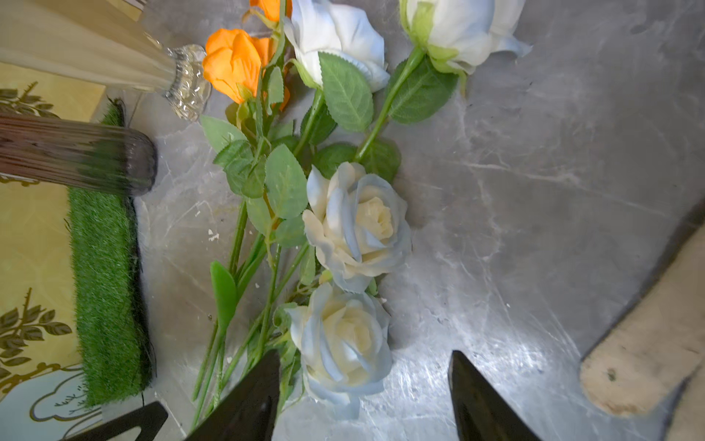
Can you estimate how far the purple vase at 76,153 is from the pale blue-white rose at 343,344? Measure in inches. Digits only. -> 17.2
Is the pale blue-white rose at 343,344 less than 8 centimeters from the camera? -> no
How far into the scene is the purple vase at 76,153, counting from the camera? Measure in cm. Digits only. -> 32.9
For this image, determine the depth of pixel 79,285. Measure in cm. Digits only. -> 52.7
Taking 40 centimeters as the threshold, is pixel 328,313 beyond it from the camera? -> no
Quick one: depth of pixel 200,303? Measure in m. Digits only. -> 0.330
